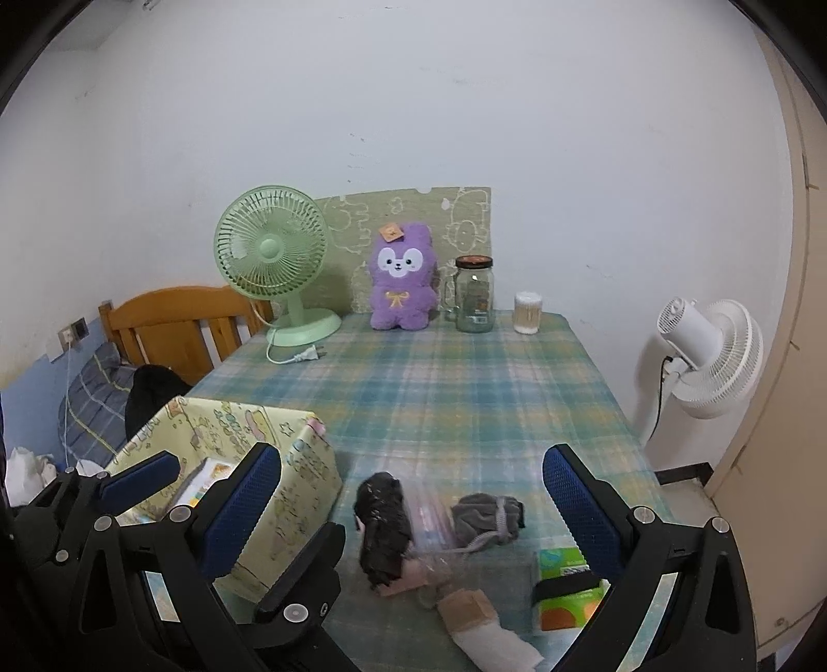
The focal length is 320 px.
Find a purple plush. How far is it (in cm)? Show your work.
Position in the image: (401, 277)
Endpoints: (371, 277), (434, 276)
Size in pixels = sqrt((434 - 371)**2 + (277 - 276)**2) = 63 px
Physical size ~ 12.9 cm
Depth = focal length * physical size / size in pixels = 320 * 12.9 / 63 = 65.5 cm
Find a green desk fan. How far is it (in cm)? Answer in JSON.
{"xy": [272, 259], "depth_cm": 50.4}
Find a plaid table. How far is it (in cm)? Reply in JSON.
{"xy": [465, 393], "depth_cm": 44.3}
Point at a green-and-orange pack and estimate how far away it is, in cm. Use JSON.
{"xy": [566, 584], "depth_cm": 16.9}
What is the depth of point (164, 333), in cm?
86.9
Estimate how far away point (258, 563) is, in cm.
15.7
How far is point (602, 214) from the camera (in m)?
0.57
